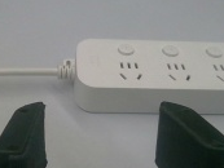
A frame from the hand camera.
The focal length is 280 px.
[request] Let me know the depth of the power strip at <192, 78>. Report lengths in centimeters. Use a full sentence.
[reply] In camera coordinates, the power strip at <192, 78> has a depth of 25.0 cm.
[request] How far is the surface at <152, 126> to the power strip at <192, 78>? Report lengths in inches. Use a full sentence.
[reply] The surface at <152, 126> and the power strip at <192, 78> sit about 2.1 in from each other.
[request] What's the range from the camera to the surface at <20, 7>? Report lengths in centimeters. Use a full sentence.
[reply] The surface at <20, 7> lies at roughly 35.9 cm from the camera.
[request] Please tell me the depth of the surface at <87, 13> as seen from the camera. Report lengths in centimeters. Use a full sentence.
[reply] In this image, the depth of the surface at <87, 13> is roughly 36.6 cm.
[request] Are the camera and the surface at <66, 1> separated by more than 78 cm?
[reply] No
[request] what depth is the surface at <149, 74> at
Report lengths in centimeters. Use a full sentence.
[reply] Seen from the camera, the surface at <149, 74> lies at a depth of 24.5 cm.
